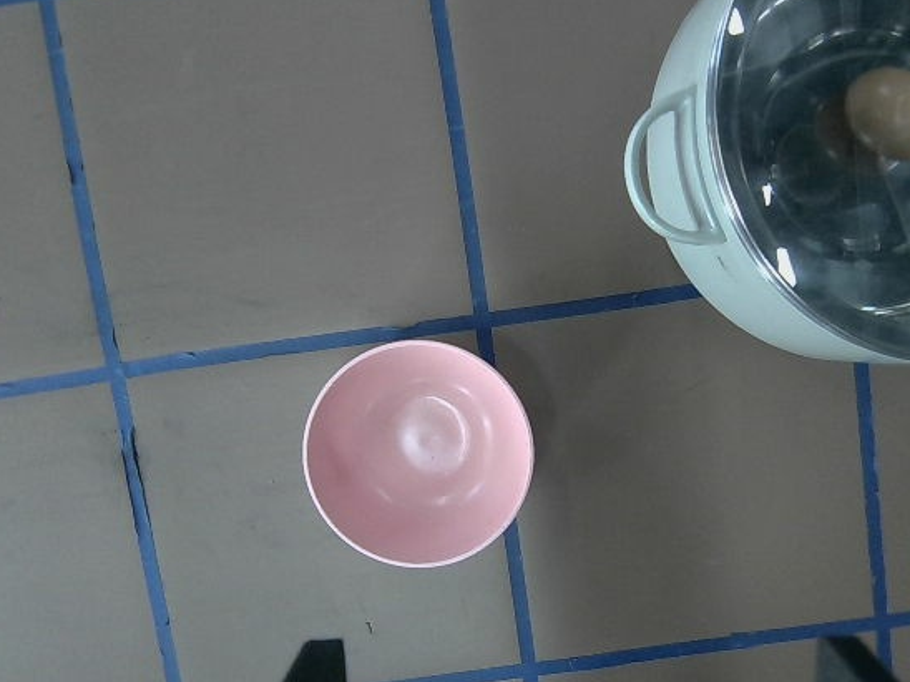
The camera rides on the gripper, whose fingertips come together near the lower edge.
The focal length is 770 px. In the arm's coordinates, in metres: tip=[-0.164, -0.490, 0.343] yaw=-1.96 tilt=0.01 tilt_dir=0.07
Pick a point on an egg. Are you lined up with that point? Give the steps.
Egg: at (889, 103)
Going straight down, the gripper lands at: (538, 417)
Gap right in the image ≈ 0.189 m
Gap up in the image ≈ 0.179 m
Image right, in the arm's axes = (cos(yaw), sin(yaw)) = (cos(-1.96), sin(-1.96)) = (-0.379, -0.925)
Image up, in the arm's axes = (-sin(yaw), cos(yaw)) = (0.925, -0.379)
Move = gap right × image right + gap up × image up = 0.189 × (-0.379, -0.925) + 0.179 × (0.925, -0.379) = (0.094, -0.243) m
Goal = tip + move = (-0.164, -0.490) + (0.094, -0.243) = (-0.070, -0.733) m
Distance to move = √(0.094² + (-0.243)²) = 0.261 m
Lined up (within 0.02 m)? 0.261 ≥ 0.02, so no
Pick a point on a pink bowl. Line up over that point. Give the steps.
Pink bowl: at (417, 450)
Going straight down, the gripper lands at: (538, 417)
Gap right in the image ≈ -0.077 m
Gap up in the image ≈ -0.020 m
Image right, in the arm's axes = (cos(yaw), sin(yaw)) = (cos(-1.96), sin(-1.96)) = (-0.379, -0.925)
Image up, in the arm's axes = (-sin(yaw), cos(yaw)) = (0.925, -0.379)
Move = gap right × image right + gap up × image up = -0.077 × (-0.379, -0.925) + (-0.020) × (0.925, -0.379) = (0.011, 0.079) m
Goal = tip + move = (-0.164, -0.490) + (0.011, 0.079) = (-0.153, -0.411) m
Distance to move = √(0.011² + 0.079²) = 0.080 m
Lined up to begin with (within 0.02 m)? 0.080 ≥ 0.02, so no
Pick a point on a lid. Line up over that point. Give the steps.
Lid: at (904, 243)
Going straight down, the gripper lands at: (538, 417)
Gap right in the image ≈ 0.207 m
Gap up in the image ≈ 0.107 m
Image right, in the arm's axes = (cos(yaw), sin(yaw)) = (cos(-1.96), sin(-1.96)) = (-0.379, -0.925)
Image up, in the arm's axes = (-sin(yaw), cos(yaw)) = (0.925, -0.379)
Move = gap right × image right + gap up × image up = 0.207 × (-0.379, -0.925) + 0.107 × (0.925, -0.379) = (0.021, -0.232) m
Goal = tip + move = (-0.164, -0.490) + (0.021, -0.232) = (-0.143, -0.722) m
Distance to move = √(0.021² + (-0.232)²) = 0.233 m
Lined up to begin with (within 0.02 m)? 0.233 ≥ 0.02, so no
